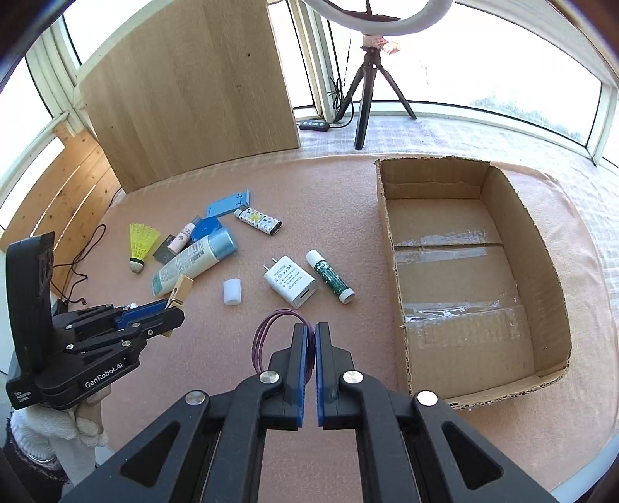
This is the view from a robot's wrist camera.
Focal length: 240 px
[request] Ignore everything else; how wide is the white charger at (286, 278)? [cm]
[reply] 3
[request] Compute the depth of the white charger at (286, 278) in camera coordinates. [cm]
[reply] 25
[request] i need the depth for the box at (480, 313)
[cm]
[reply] 20
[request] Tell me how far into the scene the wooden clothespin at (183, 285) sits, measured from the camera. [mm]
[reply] 206
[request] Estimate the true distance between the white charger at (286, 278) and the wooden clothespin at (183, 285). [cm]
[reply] 10
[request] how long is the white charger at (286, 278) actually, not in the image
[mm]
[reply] 51
